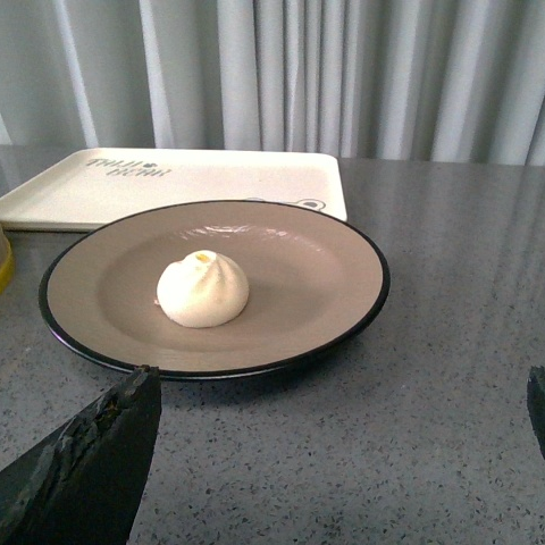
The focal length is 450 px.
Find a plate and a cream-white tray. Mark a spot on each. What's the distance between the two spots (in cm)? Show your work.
Plate: at (316, 273), depth ≈ 34.0 cm
Cream-white tray: at (99, 186), depth ≈ 58.7 cm
Offset across the image ≈ 29.6 cm
Depth offset = 58.7 - 34.0 = 24.7 cm
Straight-line distance = sqrt(offset across the image^2 + depth offset^2) = sqrt(29.6^2 + 24.7^2) = 38.6 cm
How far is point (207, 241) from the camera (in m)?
0.379
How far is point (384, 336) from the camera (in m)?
0.322
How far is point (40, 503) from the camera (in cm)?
6.1
